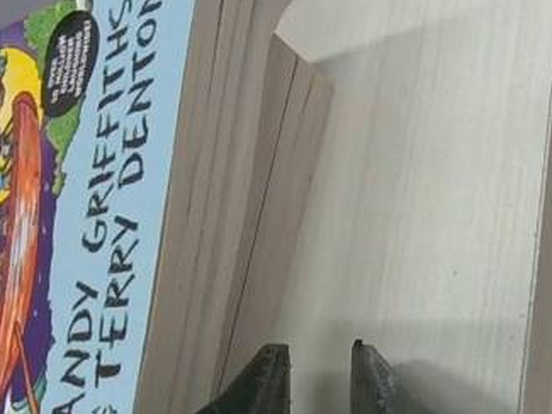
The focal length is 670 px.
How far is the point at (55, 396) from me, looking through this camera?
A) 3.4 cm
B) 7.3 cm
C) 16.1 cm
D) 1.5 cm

C

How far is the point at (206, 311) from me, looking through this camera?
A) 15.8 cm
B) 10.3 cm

A

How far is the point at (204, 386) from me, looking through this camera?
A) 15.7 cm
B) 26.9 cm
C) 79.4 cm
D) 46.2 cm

A

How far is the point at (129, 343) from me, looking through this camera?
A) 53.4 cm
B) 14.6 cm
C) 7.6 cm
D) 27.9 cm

B

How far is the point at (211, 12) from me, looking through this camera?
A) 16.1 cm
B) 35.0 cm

A

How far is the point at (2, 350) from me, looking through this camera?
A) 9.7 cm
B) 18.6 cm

B

